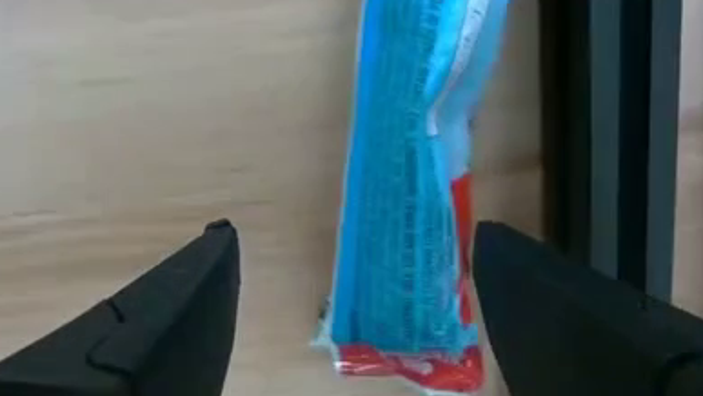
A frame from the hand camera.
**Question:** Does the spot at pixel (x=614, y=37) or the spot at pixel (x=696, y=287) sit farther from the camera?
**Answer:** The spot at pixel (x=696, y=287) is further.

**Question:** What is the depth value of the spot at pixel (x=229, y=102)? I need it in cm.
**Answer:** 13.0 cm, roughly.

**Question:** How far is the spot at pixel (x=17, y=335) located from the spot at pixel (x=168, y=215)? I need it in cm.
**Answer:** They're about 4.7 cm apart.

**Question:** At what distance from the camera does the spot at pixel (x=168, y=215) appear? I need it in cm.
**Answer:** Somewhere near 13.5 cm.

